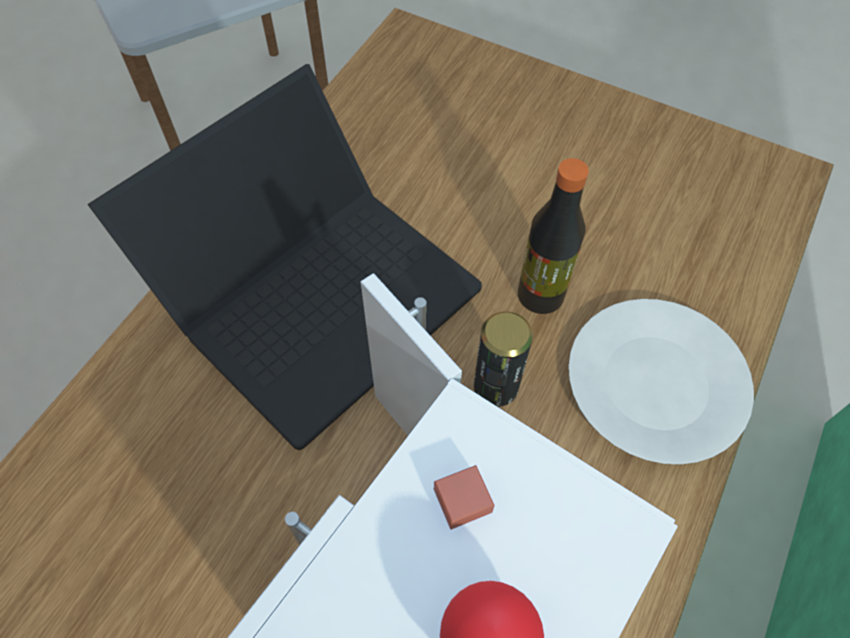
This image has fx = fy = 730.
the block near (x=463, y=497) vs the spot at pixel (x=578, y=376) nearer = the block near (x=463, y=497)
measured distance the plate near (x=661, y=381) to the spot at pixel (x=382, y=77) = 62 centimeters
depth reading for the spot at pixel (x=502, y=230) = 98 centimeters
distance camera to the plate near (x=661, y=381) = 87 centimeters
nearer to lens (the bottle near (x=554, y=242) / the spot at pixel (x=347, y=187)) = the bottle near (x=554, y=242)
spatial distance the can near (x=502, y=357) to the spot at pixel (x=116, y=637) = 47 centimeters
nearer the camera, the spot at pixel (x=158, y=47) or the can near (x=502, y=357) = the can near (x=502, y=357)
